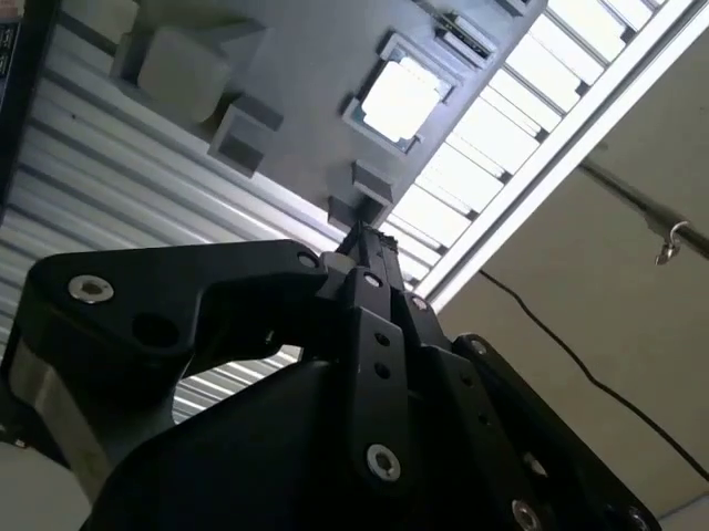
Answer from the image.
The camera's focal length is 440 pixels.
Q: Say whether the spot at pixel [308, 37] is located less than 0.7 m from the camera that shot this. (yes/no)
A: yes
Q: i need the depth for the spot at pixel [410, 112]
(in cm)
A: Close to 29.8 cm.
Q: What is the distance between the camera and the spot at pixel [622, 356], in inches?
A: 61.0 in.
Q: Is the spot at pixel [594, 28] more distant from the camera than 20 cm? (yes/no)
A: yes
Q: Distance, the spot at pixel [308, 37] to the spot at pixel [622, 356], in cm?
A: Roughly 167.2 cm in a straight line.
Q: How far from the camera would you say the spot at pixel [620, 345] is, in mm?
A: Roughly 1519 mm.
